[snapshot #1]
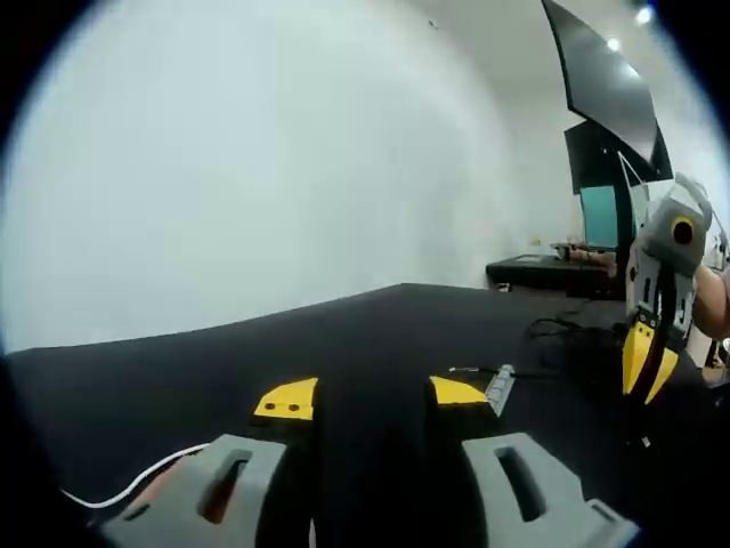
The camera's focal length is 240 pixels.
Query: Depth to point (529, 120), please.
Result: It's 1461 millimeters away.
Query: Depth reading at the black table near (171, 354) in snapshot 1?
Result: I'd estimate 229 millimeters.
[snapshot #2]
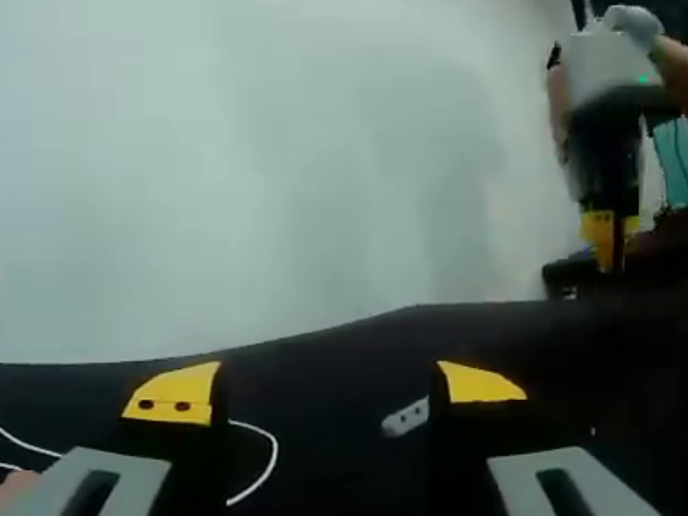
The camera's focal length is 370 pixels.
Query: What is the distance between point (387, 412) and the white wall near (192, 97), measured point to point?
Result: About 606 millimeters, straight-line.
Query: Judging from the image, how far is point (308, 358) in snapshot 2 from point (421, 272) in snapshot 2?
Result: The distance is about 471 millimeters.
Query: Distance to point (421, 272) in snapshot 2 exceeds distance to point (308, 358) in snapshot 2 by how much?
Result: by 390 millimeters
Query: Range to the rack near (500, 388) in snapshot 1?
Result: 167 millimeters from the camera.
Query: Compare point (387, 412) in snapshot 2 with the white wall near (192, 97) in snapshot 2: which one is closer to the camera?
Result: Point (387, 412) in snapshot 2 is closer to the camera.
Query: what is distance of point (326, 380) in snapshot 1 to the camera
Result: Roughly 211 millimeters.
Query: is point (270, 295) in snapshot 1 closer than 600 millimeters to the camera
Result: yes
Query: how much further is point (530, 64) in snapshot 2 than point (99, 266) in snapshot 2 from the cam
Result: 989 millimeters behind.
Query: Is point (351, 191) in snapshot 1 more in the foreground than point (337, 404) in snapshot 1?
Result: no
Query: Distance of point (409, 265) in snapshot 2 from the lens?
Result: The camera is 888 millimeters from point (409, 265) in snapshot 2.
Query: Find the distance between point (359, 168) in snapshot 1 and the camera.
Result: 573 millimeters, roughly.
